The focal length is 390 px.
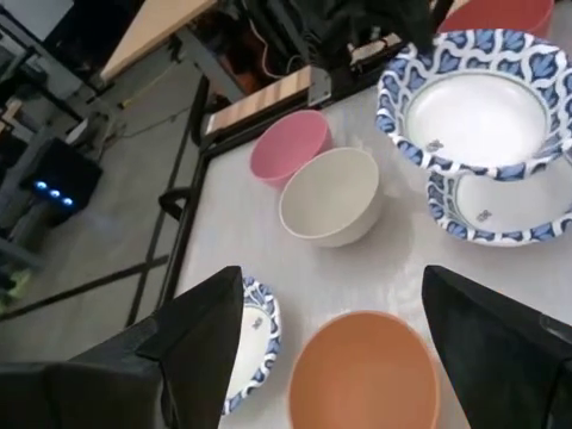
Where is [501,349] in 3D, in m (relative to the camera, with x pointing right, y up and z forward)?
(0.040, -0.025, 0.070)

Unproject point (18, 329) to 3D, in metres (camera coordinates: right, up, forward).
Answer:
(-1.764, -0.760, 2.567)

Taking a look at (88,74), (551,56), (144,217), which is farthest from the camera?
(88,74)

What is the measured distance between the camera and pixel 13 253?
9.760 feet

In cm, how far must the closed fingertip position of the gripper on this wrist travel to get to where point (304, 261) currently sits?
48.1

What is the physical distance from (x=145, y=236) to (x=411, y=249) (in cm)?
218.4

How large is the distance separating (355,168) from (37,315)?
275.0 centimetres

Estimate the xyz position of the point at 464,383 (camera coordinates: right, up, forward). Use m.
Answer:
(0.039, -0.037, 0.083)

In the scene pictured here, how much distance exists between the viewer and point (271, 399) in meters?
0.482

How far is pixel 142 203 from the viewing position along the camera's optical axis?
8.878ft

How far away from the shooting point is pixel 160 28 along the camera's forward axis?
85.71 inches

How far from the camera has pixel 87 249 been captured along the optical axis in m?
2.740

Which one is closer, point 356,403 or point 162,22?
point 356,403

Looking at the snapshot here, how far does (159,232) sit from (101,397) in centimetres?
243.9

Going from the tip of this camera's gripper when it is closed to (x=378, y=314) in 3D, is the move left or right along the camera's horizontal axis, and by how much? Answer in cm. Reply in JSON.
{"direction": "right", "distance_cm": 7.8}

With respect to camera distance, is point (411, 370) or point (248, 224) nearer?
point (411, 370)

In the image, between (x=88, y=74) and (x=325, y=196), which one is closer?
(x=325, y=196)

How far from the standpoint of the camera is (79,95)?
411.0 centimetres

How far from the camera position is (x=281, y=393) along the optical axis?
47.9 cm

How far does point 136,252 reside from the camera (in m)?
2.369

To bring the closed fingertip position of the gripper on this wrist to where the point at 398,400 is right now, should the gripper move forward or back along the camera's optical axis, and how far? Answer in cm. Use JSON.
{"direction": "forward", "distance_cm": 27.3}

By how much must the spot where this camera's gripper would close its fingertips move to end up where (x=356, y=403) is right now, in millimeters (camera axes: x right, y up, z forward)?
(62, -178, 291)

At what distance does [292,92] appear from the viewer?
912mm

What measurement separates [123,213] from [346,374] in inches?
105.22

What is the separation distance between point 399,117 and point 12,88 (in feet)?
14.148

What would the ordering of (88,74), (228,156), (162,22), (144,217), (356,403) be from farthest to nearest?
(88,74)
(144,217)
(162,22)
(228,156)
(356,403)
